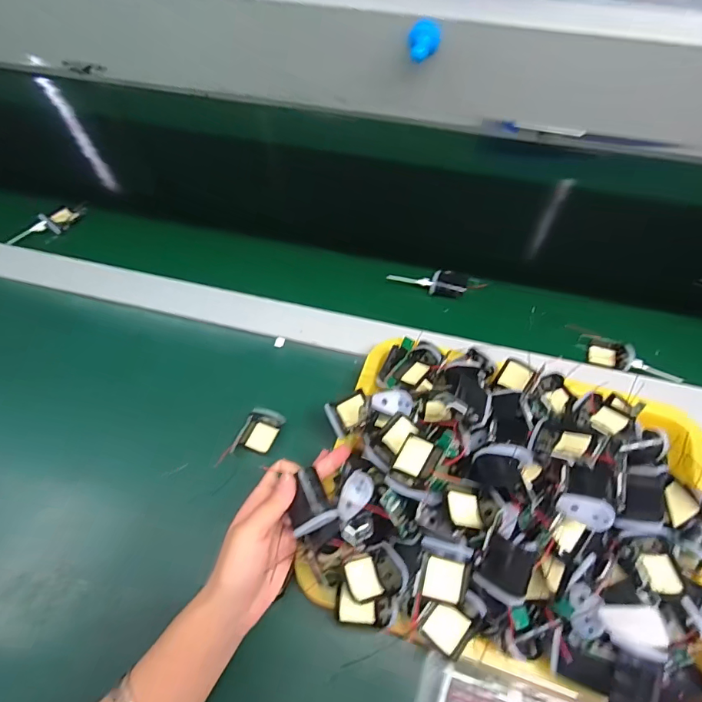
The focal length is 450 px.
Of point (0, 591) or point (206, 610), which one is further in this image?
point (0, 591)

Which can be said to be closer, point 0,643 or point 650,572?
point 650,572

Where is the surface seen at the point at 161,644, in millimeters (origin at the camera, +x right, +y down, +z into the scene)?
(-128, 200, 307)

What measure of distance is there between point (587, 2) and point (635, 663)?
41.3 centimetres

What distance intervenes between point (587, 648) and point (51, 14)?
132.0 cm

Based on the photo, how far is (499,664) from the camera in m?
0.30

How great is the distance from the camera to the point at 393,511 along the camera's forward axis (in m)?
0.32

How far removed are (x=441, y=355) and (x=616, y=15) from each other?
279 millimetres

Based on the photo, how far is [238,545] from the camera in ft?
1.03

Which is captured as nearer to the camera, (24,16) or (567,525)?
(567,525)

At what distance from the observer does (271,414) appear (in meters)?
0.46

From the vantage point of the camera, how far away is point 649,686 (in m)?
0.28

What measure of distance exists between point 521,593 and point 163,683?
0.810 feet

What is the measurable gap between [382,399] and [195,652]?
0.22 m

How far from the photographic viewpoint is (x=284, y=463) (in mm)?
362

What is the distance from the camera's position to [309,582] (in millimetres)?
355

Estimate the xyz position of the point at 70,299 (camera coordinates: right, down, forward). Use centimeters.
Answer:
(-32.9, -5.9, 53.8)

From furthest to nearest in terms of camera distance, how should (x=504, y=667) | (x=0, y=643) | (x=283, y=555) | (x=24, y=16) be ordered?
(x=24, y=16)
(x=0, y=643)
(x=283, y=555)
(x=504, y=667)

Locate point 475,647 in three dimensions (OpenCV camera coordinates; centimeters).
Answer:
(8.8, 20.8, 30.7)

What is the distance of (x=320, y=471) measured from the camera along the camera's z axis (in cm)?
37.0

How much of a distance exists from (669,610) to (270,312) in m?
0.49

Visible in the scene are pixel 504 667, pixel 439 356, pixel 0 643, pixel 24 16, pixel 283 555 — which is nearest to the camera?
pixel 504 667

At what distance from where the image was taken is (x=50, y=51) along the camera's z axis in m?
0.99
